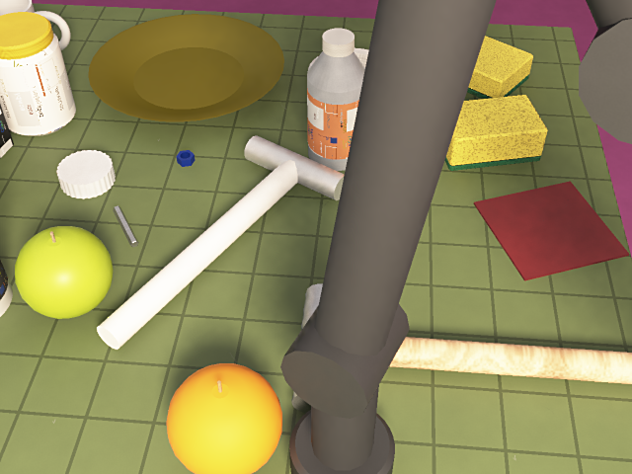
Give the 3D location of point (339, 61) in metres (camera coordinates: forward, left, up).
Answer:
(0.742, -0.022, 0.163)

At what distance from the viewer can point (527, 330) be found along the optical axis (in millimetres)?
669

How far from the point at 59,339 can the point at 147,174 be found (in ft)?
0.706

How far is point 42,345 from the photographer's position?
0.659 metres

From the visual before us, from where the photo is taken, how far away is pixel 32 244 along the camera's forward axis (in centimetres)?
64.5

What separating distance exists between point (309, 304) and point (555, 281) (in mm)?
224

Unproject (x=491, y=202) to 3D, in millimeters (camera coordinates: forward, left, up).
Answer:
(778, -171, 33)

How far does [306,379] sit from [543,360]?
9.41 inches

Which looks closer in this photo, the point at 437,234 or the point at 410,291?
the point at 410,291

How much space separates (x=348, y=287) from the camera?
0.405 meters

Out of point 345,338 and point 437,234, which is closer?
point 345,338

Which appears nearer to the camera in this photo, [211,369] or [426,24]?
[426,24]

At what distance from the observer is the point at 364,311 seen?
41.5 cm

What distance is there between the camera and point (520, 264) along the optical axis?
72.0 cm

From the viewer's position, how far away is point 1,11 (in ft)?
3.082

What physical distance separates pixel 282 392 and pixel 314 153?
0.921ft

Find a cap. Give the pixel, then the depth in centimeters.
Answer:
(86, 174), 78.5 centimeters

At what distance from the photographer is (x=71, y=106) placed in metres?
0.864
